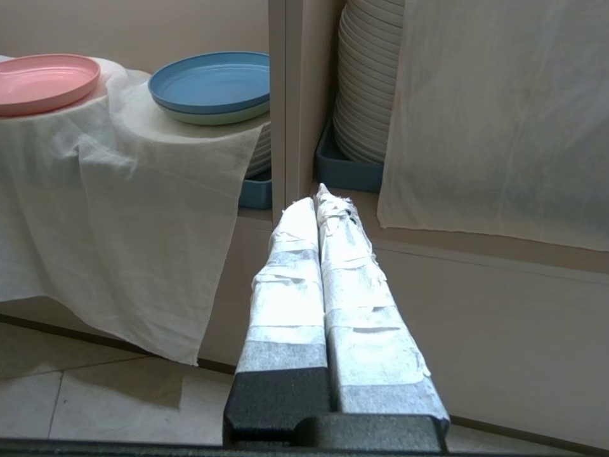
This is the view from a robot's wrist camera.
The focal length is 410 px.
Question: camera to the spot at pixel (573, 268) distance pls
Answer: 437mm.

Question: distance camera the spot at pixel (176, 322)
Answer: 581mm.

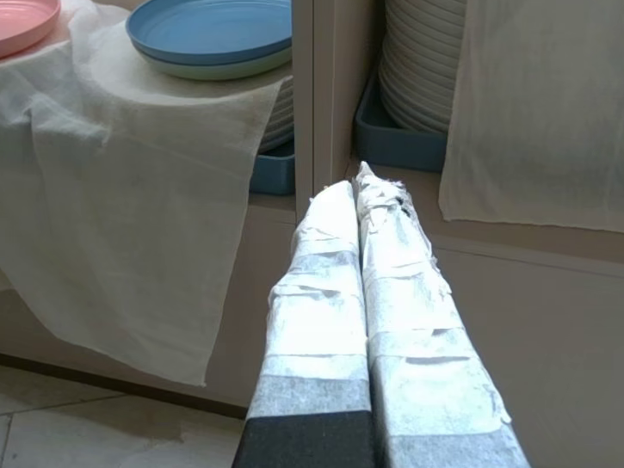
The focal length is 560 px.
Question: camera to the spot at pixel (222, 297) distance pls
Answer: 546mm.

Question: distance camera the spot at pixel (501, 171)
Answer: 478mm.

